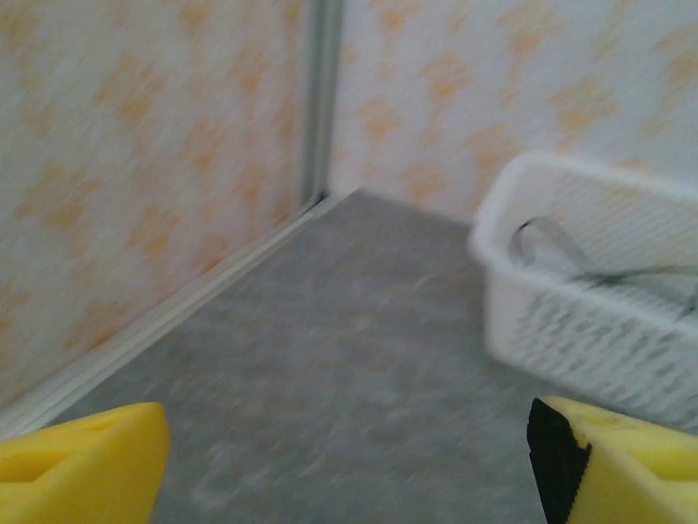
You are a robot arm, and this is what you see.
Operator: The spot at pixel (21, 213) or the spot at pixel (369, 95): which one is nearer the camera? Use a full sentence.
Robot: Between the spot at pixel (21, 213) and the spot at pixel (369, 95), the one more in the foreground is the spot at pixel (21, 213).
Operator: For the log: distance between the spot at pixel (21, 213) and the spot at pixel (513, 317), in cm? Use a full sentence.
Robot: The estimated distance from the spot at pixel (513, 317) to the spot at pixel (21, 213) is 33.8 centimeters.
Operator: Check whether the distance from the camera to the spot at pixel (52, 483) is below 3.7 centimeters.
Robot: no
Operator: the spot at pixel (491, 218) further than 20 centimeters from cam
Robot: yes
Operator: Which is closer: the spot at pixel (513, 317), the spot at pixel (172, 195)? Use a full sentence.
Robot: Comparing the spot at pixel (513, 317) with the spot at pixel (172, 195), the nearer to the camera is the spot at pixel (513, 317).
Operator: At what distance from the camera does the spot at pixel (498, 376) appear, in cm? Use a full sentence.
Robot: The z-distance from the camera to the spot at pixel (498, 376) is 33.1 centimeters.
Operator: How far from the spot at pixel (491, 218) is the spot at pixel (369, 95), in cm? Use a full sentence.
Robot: The segment joining the spot at pixel (369, 95) and the spot at pixel (491, 218) has a length of 28.1 centimeters.
